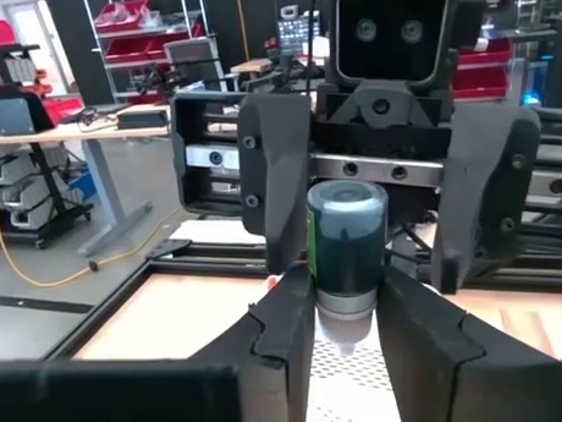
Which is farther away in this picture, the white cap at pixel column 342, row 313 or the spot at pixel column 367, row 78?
spot at pixel column 367, row 78
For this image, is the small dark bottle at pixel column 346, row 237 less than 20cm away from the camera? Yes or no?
yes
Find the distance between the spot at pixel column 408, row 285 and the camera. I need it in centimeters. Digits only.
8.7
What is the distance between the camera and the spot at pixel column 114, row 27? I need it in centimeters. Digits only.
501.6
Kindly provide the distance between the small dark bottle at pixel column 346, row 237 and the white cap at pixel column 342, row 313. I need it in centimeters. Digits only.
2.0
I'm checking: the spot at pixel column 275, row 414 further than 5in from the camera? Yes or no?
no
